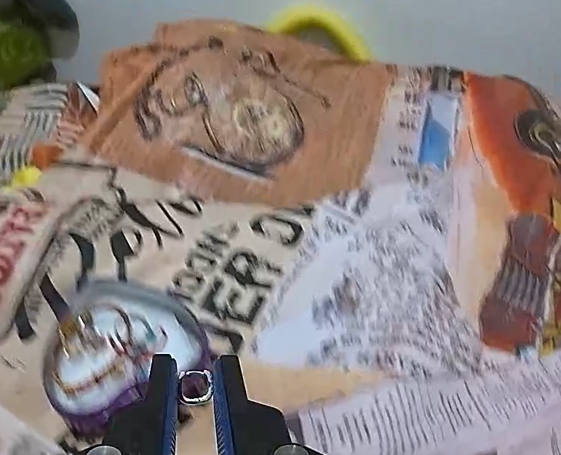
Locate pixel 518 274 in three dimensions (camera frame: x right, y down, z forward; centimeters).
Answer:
(22.8, 3.9, 38.2)

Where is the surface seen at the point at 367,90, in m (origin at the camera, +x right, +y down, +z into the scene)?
(0.143, -0.215, 0.683)

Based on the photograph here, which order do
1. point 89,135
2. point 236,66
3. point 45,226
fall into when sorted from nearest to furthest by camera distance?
1. point 45,226
2. point 89,135
3. point 236,66

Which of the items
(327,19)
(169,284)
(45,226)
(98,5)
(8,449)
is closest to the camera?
(8,449)

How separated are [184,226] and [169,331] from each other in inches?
6.08

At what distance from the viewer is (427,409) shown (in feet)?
0.743

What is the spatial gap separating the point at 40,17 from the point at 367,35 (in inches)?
45.77

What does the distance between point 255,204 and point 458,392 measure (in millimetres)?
319

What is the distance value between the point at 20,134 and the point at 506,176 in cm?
96.2

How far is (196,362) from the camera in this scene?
248mm

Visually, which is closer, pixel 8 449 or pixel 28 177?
pixel 8 449

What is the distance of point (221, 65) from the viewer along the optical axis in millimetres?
582

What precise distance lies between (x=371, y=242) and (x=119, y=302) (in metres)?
0.201

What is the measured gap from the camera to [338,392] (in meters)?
0.233

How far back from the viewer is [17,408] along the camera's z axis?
0.774 ft

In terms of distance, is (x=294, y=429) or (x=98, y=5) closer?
(x=294, y=429)

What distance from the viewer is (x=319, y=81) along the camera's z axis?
0.660m

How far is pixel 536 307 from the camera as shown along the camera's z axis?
1.165 ft

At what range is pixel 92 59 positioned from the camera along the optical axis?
158.0 cm

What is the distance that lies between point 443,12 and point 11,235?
1.268 meters

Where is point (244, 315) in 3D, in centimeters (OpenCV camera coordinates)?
(-2.4, 5.9, 30.0)

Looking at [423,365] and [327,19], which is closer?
[423,365]

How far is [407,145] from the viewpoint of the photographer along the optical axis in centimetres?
61.0
